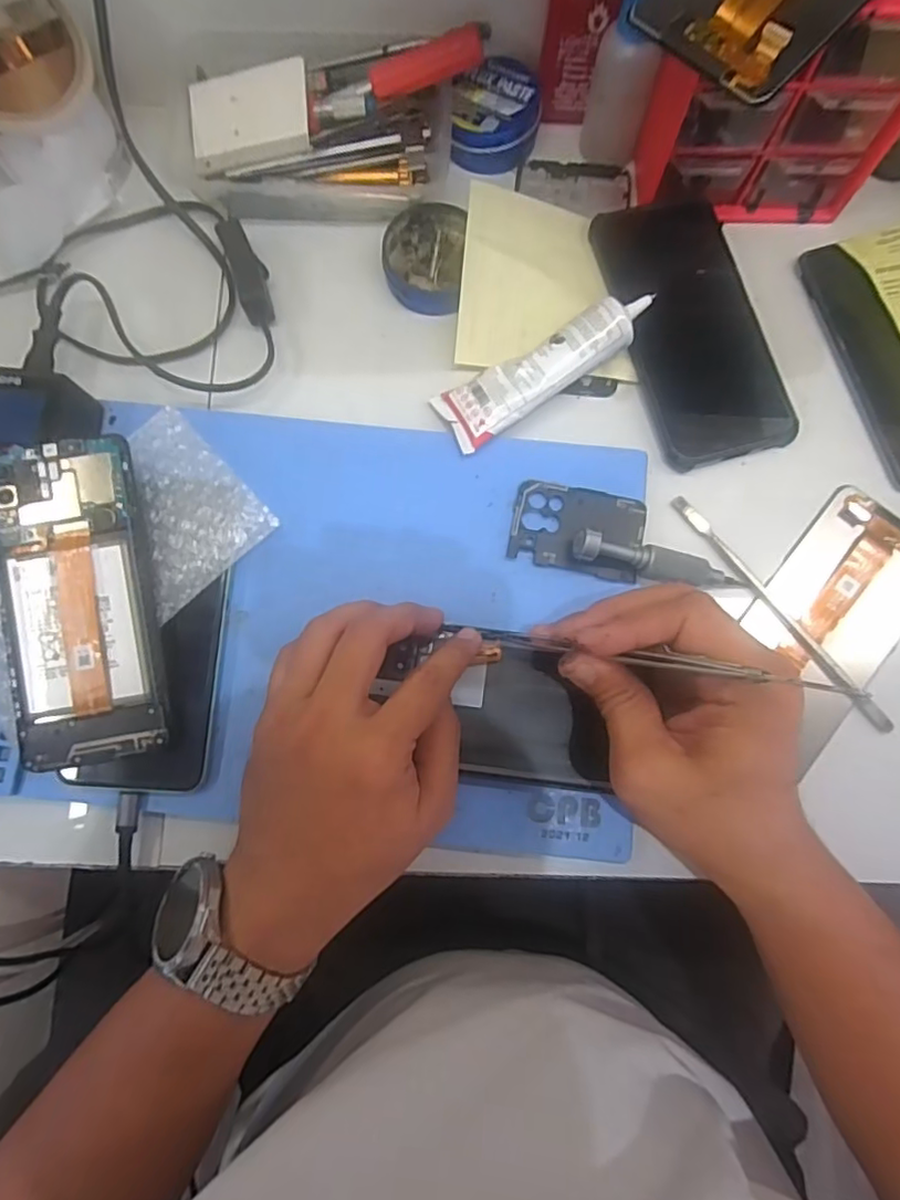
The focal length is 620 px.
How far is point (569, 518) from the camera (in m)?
0.336
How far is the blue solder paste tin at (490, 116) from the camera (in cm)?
38.9
